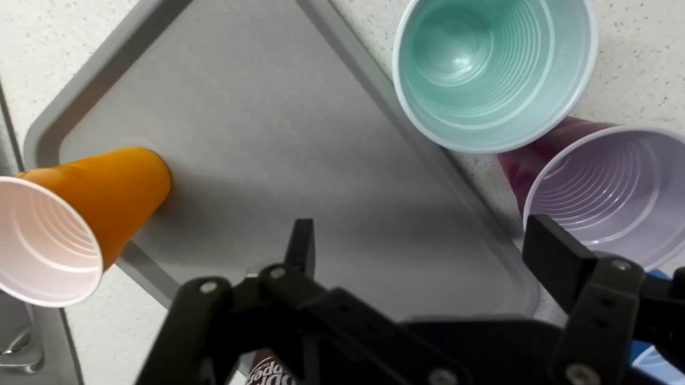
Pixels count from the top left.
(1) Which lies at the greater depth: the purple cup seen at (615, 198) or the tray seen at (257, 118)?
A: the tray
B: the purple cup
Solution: A
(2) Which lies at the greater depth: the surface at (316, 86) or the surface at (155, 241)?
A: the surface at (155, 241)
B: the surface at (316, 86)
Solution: A
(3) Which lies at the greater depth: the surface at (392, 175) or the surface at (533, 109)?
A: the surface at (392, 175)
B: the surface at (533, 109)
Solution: A
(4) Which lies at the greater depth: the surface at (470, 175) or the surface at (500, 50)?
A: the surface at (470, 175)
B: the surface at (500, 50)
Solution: A
